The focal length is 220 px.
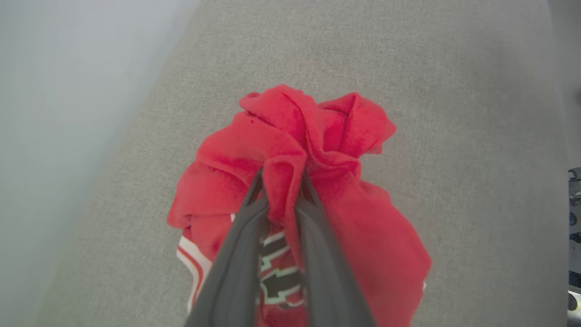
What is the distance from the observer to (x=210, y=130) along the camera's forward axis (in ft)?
0.837

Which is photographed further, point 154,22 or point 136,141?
point 154,22

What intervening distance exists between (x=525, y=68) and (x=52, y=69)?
0.635m

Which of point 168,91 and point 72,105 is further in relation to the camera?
point 72,105

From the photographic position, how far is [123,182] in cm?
25.8

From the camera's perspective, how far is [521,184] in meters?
0.207

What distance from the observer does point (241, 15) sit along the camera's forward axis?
1.051 ft

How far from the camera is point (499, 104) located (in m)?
0.234

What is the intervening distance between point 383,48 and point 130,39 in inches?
17.80

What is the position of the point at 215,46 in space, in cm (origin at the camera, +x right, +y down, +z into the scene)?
(-10.3, -15.1, 30.6)

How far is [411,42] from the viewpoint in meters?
0.268

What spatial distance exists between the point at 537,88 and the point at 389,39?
6.89 inches

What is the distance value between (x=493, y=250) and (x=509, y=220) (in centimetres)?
3.4

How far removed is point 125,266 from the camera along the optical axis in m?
0.219

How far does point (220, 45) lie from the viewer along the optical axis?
0.999 ft

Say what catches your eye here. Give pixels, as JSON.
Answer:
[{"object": "garment", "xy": [327, 136]}]

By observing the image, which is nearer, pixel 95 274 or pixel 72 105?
pixel 95 274

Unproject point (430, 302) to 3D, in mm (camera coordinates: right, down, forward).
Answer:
(115, 122, 178)
